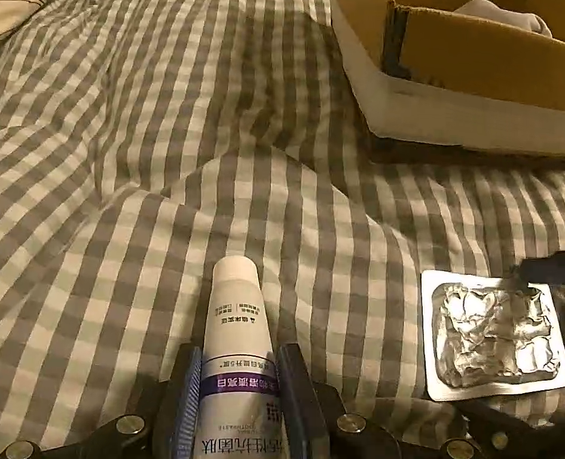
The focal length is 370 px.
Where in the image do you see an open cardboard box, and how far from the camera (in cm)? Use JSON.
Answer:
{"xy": [515, 50], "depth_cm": 14.4}

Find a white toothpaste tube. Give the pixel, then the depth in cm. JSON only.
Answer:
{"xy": [237, 307], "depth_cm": 13.2}

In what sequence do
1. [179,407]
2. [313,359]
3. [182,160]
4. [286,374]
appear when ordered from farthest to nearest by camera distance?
[182,160], [313,359], [286,374], [179,407]

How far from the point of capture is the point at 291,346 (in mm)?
118

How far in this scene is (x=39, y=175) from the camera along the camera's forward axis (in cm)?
17.1

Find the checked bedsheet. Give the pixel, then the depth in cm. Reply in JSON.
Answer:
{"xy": [132, 122], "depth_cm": 22.5}

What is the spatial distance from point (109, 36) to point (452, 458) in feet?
1.234

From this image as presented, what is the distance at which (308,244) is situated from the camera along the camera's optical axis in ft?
0.609

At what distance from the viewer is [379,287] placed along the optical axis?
180 mm

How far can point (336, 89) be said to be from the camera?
10.31 inches

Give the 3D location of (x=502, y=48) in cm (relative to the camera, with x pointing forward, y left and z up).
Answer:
(14.4, -11.3, 9.2)

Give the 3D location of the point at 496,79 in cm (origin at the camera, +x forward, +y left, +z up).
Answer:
(16.1, -11.6, 8.1)

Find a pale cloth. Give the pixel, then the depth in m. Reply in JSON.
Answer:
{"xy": [503, 14], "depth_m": 0.166}

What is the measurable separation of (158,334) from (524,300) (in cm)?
19.8

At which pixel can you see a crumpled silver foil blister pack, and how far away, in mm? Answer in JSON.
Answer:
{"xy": [494, 334], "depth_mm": 168}

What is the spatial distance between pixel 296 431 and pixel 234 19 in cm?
31.6

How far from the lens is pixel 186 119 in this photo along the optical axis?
221 millimetres

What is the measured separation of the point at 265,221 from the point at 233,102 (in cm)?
9.7

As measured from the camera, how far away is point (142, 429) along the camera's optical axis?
0.071 meters

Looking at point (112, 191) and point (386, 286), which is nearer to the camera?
point (386, 286)

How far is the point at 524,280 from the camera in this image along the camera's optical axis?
0.186m

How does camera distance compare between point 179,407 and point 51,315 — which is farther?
point 51,315
